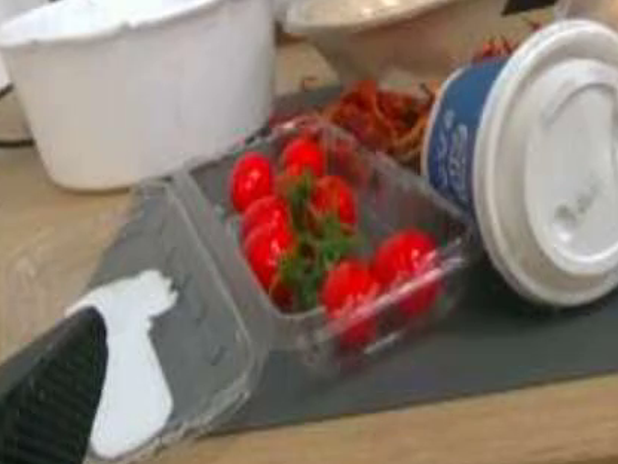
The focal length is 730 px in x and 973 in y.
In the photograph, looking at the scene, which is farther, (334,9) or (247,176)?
(334,9)

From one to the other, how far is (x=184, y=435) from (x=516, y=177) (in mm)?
143

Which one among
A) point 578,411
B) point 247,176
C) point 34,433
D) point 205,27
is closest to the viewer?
point 34,433

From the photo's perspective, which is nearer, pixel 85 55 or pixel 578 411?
pixel 578 411

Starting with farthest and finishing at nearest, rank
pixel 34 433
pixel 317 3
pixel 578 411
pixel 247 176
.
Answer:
1. pixel 317 3
2. pixel 247 176
3. pixel 578 411
4. pixel 34 433

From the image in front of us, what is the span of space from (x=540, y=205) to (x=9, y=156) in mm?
517

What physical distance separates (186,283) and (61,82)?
0.195 meters

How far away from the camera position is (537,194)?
276 mm

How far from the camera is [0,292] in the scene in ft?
1.366

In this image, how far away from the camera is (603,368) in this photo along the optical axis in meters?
0.266

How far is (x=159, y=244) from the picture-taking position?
0.400 meters

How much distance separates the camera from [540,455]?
0.240 m

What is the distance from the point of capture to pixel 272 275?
13.31 inches

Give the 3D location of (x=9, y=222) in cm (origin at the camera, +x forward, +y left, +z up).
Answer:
(51.7, 20.7, 0.5)

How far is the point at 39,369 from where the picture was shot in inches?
3.91

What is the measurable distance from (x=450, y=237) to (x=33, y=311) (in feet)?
0.712

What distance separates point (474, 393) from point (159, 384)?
0.421 feet

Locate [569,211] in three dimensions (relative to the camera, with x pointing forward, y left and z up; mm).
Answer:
(281, -103, 6)

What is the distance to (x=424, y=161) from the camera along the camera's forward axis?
0.383 meters

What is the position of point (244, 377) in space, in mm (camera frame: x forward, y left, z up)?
(268, 23, -40)

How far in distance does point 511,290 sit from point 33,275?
26.0 centimetres

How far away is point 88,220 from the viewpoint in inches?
17.98

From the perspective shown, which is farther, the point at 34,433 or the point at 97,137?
the point at 97,137
